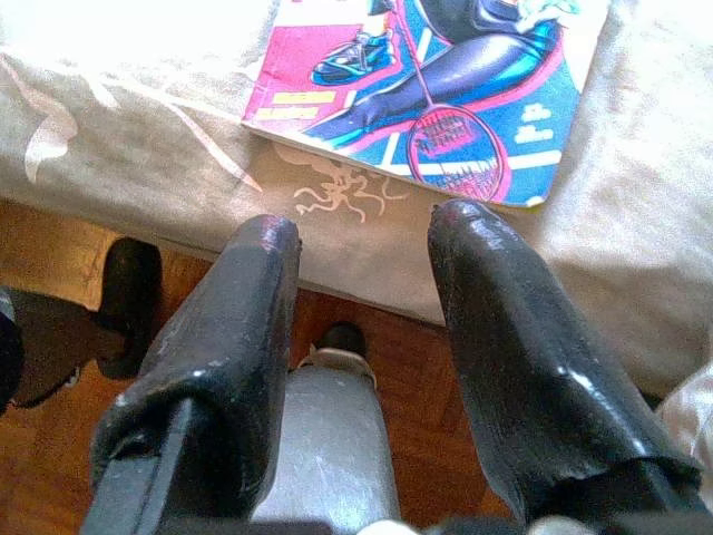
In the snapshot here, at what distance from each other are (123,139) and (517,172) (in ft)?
0.654

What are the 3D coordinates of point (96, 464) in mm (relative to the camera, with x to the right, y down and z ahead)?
(-34, 27, 60)

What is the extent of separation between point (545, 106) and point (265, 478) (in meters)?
0.204

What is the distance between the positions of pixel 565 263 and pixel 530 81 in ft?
0.296

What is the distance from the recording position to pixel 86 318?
1.653 ft

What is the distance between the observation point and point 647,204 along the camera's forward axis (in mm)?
218

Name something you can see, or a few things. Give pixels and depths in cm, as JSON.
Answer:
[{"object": "magazine", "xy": [446, 78], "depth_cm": 20.7}]

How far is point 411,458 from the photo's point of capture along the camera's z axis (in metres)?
0.700

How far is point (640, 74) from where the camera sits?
8.48 inches

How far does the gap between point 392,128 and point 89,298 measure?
65.0 cm

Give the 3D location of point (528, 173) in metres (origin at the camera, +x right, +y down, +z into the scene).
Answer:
(0.083, -0.042, 0.207)

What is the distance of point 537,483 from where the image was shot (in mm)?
61

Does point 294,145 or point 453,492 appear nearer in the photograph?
point 294,145

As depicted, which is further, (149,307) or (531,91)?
(149,307)

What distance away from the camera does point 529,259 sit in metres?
0.070

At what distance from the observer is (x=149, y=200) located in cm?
24.5

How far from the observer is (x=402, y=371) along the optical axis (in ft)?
2.272
